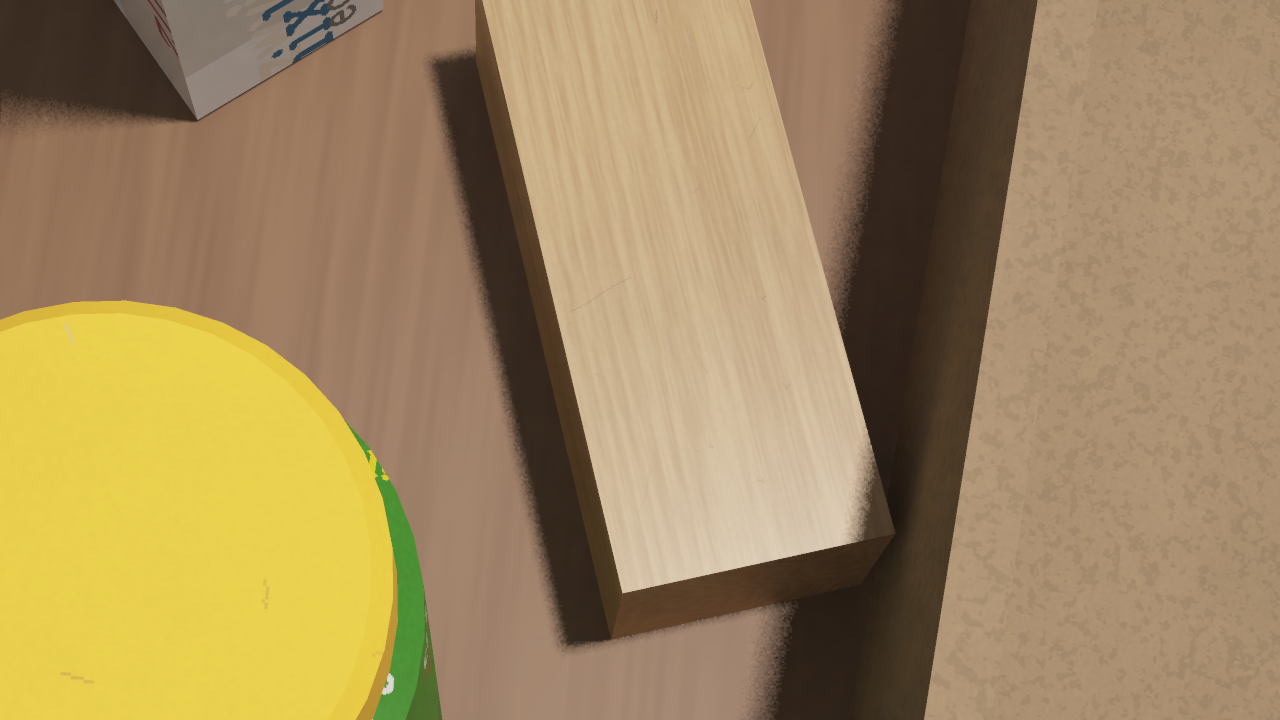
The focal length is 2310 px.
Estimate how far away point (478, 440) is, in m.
0.362
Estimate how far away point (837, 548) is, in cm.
32.7
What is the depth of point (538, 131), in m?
0.342
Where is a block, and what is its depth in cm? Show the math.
Position in the image: (680, 307)
Edge pixels: (537, 323), (819, 257)
Span in pixels = sqrt((819 - 537)**2 + (323 - 257)**2) = 290 px
True span ~ 4.6 cm
Depth = focal length * true span / span in pixels = 2310 * 4.6 / 290 = 36.6 cm
